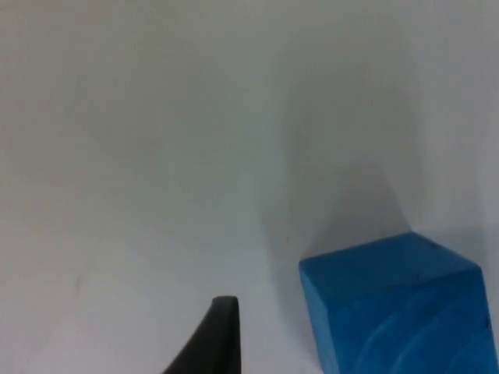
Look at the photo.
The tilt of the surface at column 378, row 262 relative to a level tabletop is 86 deg.
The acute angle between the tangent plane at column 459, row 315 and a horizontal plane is 1 deg.
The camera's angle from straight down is 5 deg.
